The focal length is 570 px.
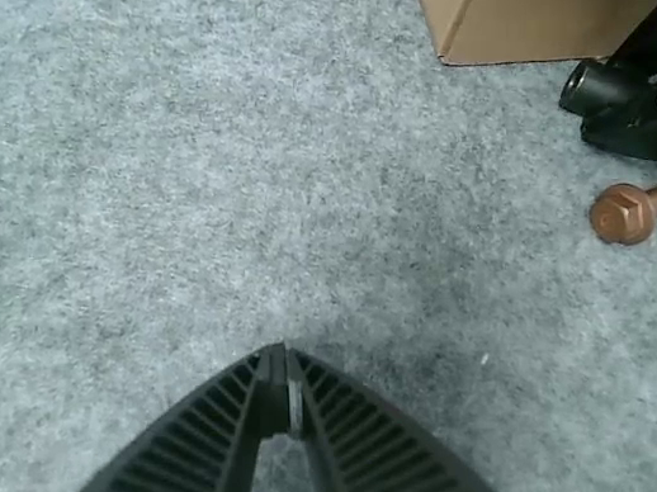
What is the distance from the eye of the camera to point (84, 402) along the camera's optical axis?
150mm

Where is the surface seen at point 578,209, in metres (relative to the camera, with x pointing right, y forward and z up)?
(0.087, 0.201, 0.012)

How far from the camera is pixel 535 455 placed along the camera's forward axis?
163 millimetres

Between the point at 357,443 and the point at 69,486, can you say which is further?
the point at 69,486

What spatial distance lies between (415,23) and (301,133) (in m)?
0.07

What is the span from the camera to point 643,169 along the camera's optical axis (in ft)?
0.70

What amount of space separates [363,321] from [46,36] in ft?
0.47

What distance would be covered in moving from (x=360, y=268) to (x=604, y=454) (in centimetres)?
8.9

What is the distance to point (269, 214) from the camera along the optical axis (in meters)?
0.18

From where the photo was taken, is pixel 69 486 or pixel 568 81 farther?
pixel 568 81

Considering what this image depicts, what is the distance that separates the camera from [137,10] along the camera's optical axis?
206 mm

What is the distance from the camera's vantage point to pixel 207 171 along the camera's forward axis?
0.18 metres

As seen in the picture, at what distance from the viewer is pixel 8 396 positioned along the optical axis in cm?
14.8

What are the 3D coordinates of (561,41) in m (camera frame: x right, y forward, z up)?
(0.086, 0.217, 0.076)

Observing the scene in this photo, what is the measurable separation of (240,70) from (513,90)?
102 mm

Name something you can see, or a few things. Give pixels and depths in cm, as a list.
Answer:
- loose bolt [628,211]: 18.4 cm

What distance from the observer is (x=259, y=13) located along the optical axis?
215 mm

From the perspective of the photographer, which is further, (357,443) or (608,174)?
(608,174)
